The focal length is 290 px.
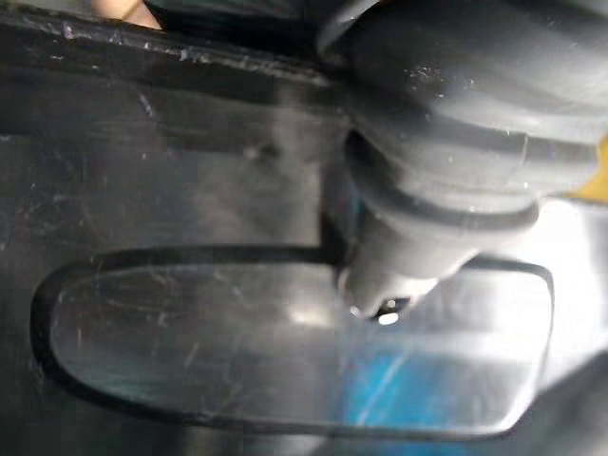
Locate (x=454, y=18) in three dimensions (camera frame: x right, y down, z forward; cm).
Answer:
(2.6, -4.1, 5.4)

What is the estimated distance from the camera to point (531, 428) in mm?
135

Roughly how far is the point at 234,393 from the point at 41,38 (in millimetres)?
135

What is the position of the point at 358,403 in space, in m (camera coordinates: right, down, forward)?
(0.019, 0.070, 0.122)

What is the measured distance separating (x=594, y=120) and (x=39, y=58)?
151 mm

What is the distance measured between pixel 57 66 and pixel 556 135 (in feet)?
0.47

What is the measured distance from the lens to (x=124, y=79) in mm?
96

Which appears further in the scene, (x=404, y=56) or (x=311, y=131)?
(x=311, y=131)

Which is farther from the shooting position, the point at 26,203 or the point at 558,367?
the point at 558,367

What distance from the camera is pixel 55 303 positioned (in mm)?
105

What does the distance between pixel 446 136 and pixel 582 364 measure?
0.476 ft

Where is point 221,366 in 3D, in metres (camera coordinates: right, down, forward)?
(-0.036, 0.051, 0.115)

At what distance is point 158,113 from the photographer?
0.10m

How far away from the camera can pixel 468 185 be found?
61mm

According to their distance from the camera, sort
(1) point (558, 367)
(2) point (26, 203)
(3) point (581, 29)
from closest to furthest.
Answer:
(3) point (581, 29), (2) point (26, 203), (1) point (558, 367)

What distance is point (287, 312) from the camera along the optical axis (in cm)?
11.2

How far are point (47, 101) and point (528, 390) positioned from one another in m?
0.22

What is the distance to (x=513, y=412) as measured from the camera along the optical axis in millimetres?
130

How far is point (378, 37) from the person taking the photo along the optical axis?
0.201 feet

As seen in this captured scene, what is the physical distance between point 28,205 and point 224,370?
0.303 feet

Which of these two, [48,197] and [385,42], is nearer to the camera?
[385,42]

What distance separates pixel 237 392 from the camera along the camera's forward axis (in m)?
0.12

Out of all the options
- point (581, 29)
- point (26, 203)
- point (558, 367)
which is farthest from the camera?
point (558, 367)
